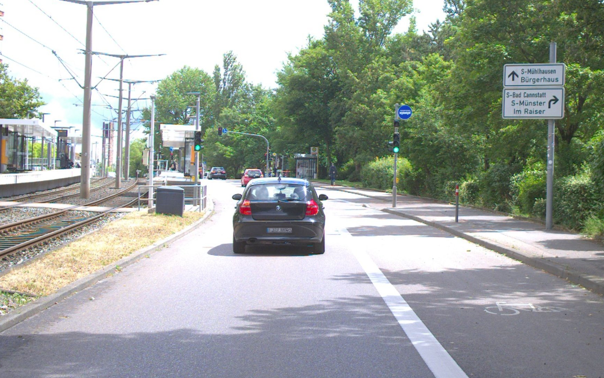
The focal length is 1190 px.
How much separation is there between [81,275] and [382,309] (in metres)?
4.48

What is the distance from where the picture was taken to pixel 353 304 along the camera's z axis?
13.8m

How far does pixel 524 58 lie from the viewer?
3395cm

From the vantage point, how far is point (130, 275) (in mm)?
17381

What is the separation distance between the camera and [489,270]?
19036 millimetres

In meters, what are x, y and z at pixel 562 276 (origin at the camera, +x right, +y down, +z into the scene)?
(3.91, 1.30, 17.82)

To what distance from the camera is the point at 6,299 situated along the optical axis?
1302 cm

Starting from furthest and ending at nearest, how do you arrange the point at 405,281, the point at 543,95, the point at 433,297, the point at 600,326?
the point at 543,95 → the point at 405,281 → the point at 433,297 → the point at 600,326

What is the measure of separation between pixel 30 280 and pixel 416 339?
572 cm

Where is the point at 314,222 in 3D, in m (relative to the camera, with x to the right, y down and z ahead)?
(0.21, 0.59, 20.80)

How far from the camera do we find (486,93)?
32.0 metres

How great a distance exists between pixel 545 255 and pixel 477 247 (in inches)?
170

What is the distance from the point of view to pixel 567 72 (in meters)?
28.6

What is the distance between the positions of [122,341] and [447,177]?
47305mm

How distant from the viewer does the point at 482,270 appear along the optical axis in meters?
18.8

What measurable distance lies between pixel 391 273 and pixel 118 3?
43149 mm

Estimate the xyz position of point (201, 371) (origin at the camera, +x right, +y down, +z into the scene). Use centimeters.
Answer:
(-77, 140, 914)

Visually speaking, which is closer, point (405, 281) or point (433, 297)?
point (433, 297)

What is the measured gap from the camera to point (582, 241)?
2462 cm

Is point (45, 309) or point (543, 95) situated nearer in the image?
point (45, 309)

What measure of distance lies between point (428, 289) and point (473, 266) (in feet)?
13.7

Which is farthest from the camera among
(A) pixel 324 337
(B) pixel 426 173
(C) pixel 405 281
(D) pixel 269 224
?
(B) pixel 426 173

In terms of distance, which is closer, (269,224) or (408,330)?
(408,330)
